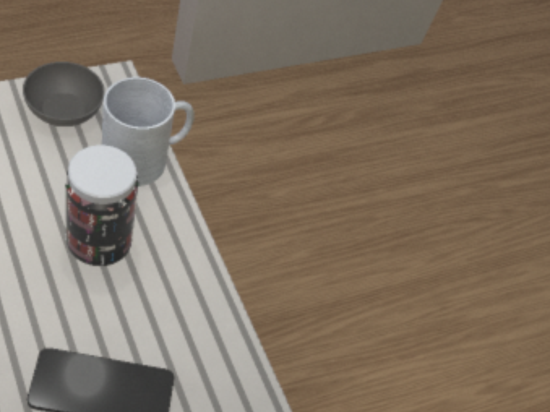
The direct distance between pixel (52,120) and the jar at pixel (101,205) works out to 0.24 m.
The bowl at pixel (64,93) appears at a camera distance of 1.07 m.
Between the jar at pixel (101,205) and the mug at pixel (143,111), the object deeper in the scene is the mug.
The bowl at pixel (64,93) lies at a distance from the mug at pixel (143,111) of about 0.15 m.
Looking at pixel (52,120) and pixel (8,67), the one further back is pixel (8,67).
